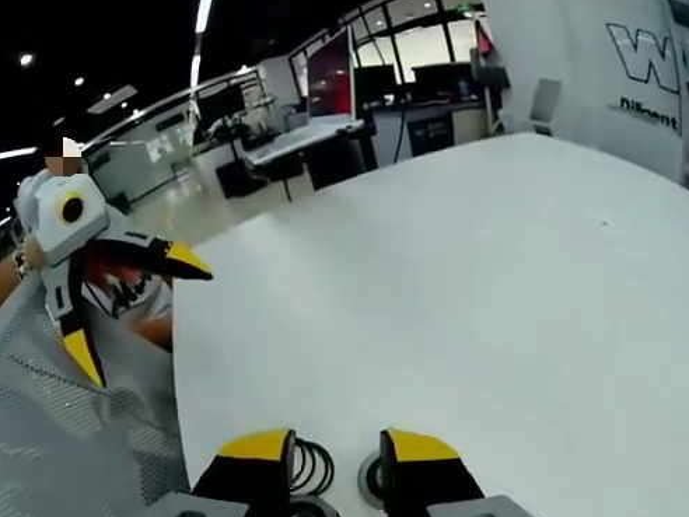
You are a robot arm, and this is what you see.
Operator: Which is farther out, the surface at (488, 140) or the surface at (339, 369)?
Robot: the surface at (488, 140)
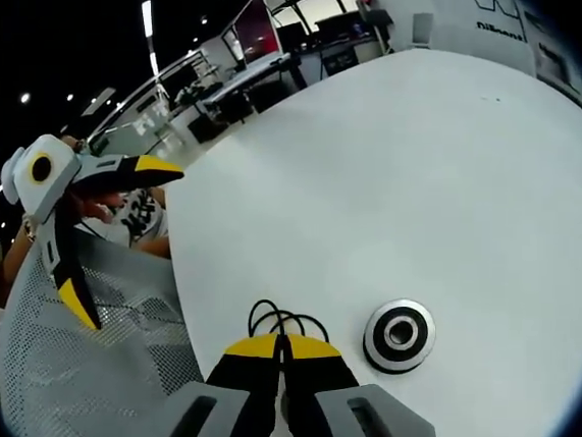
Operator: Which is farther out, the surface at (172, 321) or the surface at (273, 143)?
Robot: the surface at (273, 143)
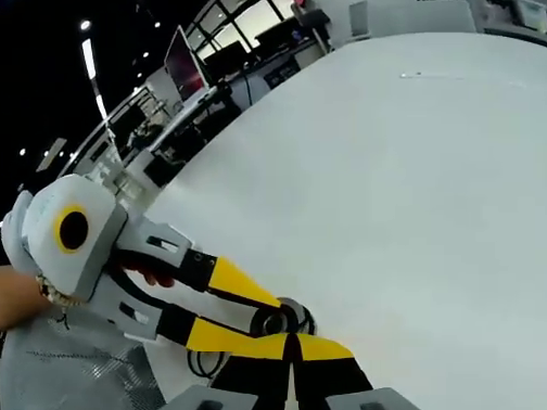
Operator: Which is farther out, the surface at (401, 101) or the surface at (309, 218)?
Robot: the surface at (401, 101)
